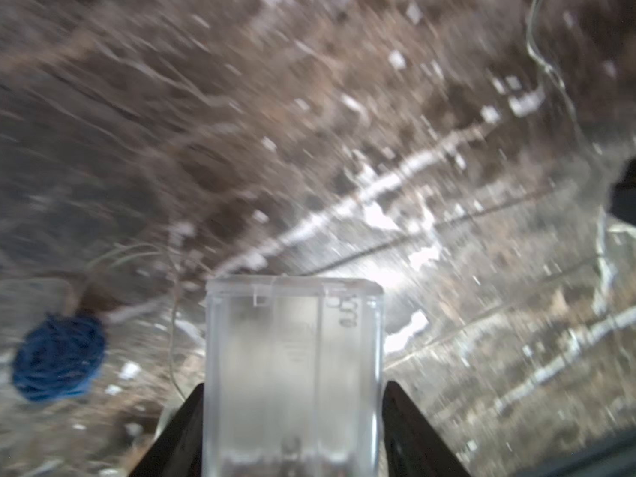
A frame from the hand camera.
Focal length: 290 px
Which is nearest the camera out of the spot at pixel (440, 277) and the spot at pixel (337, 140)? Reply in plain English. Should be the spot at pixel (337, 140).
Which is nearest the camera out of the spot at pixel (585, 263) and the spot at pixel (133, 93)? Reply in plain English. Should be the spot at pixel (133, 93).
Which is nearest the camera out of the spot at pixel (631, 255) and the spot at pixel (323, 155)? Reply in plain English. Should be the spot at pixel (323, 155).
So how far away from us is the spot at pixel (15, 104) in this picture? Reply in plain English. It's 9.8 cm away.
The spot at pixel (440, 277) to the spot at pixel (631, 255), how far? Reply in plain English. I get 14.8 cm.
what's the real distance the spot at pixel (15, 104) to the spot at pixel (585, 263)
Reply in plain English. Estimated: 31.1 cm.
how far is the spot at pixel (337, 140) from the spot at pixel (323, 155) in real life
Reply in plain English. I'd say 0.9 cm.
